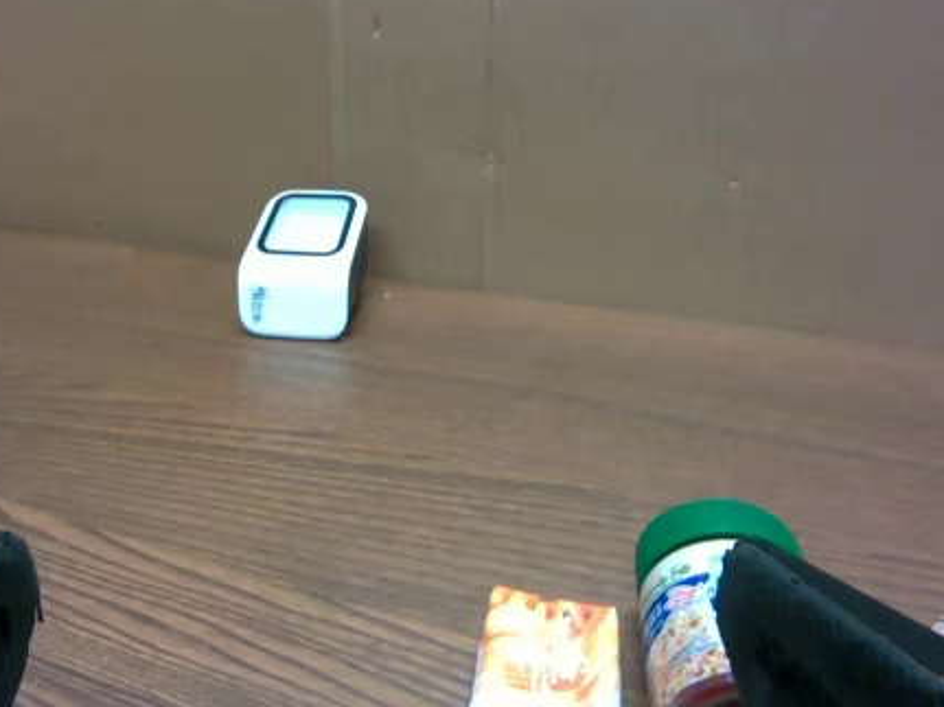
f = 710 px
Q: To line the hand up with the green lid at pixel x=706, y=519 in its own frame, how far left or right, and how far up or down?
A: It's 12.8 centimetres to the right and 12.0 centimetres down.
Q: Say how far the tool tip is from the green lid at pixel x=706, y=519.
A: 23.0 centimetres away.
